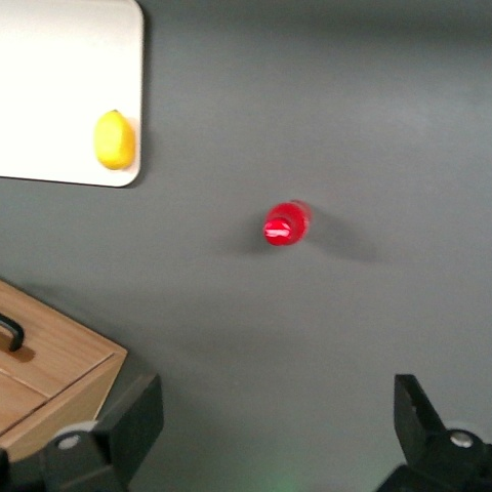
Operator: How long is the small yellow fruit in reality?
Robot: 8.1cm
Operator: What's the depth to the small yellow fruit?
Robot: 53.8cm
